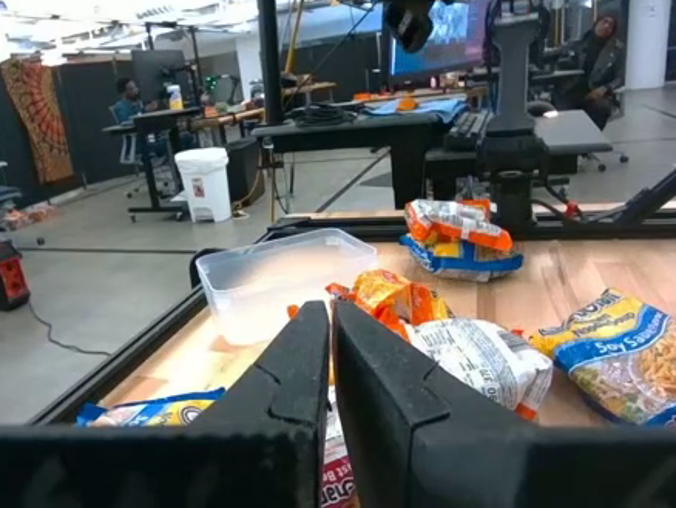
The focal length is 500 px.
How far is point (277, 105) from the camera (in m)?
1.305
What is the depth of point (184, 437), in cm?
3.5
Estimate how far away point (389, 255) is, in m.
0.706
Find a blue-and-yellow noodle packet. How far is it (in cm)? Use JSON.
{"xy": [459, 260], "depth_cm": 57.2}
